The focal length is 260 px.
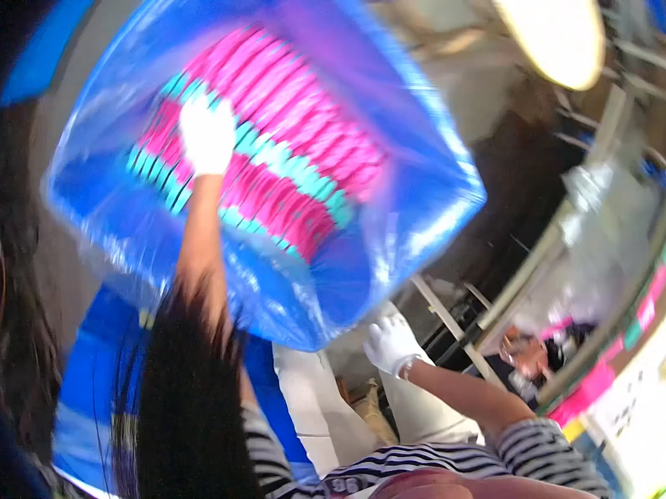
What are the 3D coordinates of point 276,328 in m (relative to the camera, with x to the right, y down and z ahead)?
(-0.126, 0.169, 0.535)

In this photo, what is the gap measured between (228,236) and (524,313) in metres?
0.769

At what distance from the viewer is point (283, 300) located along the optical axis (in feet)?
1.900

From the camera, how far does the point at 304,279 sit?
0.598 meters

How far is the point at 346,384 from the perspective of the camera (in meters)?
1.361

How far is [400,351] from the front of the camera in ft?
1.557

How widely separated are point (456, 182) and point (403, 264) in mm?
202

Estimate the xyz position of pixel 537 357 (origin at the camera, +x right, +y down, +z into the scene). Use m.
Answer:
(0.543, 0.293, 0.485)

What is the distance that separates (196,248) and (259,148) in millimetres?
352

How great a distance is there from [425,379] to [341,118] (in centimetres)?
59.4

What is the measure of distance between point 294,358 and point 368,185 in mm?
451

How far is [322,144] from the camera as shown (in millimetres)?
583

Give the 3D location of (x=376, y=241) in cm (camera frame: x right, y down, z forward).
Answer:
(8.9, -1.6, 52.6)

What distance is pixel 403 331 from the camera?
0.503 m

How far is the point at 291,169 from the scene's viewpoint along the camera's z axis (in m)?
0.605

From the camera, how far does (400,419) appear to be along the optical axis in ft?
1.516

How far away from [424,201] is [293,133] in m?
0.331

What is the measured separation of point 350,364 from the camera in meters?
1.348
